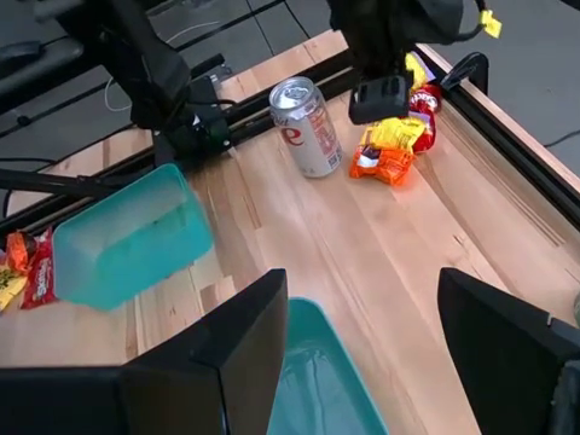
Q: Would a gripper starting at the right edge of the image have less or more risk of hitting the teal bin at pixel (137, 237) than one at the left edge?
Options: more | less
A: less
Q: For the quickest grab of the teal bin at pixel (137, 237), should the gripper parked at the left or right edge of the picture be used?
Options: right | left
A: left
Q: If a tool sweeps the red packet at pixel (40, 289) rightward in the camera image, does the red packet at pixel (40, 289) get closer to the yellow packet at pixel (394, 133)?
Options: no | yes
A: yes
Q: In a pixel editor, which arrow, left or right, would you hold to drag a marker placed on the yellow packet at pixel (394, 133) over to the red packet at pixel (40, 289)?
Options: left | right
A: left
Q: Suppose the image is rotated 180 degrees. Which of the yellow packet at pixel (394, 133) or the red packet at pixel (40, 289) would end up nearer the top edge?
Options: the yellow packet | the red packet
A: the red packet
